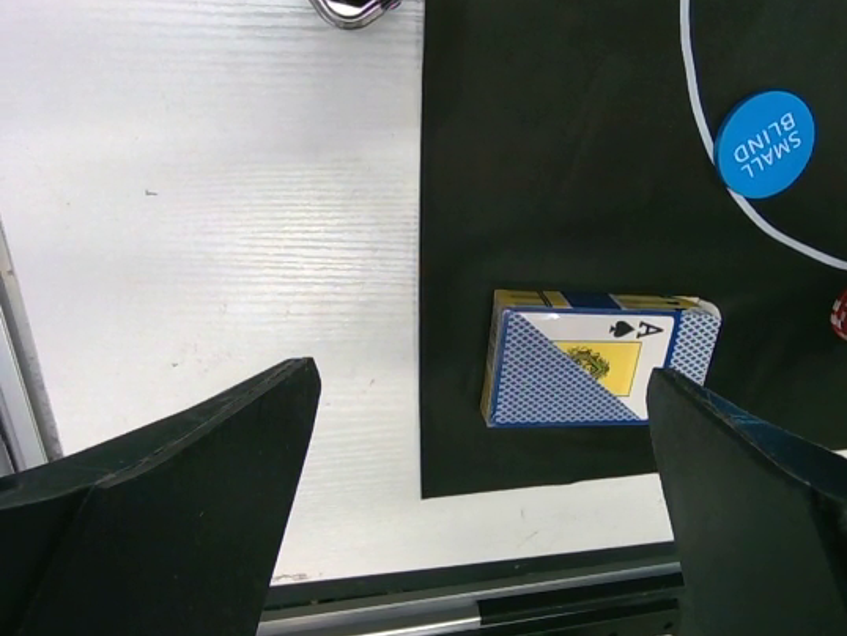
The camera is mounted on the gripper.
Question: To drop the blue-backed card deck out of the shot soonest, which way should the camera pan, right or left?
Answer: left

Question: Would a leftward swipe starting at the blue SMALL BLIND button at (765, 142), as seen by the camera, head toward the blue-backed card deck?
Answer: yes

